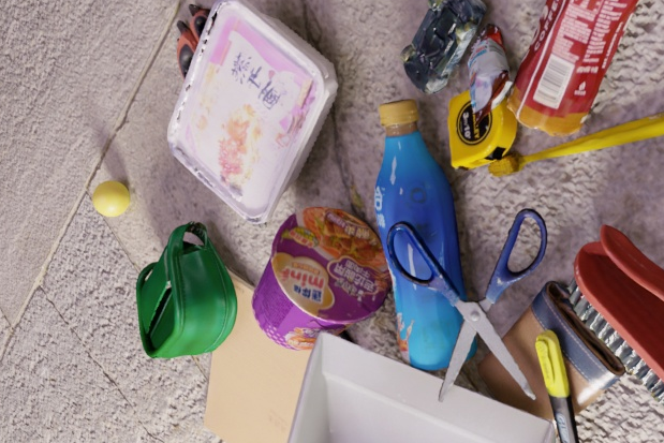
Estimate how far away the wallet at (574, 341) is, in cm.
77.0
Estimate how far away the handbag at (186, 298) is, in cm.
102.5
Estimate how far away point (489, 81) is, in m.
0.695
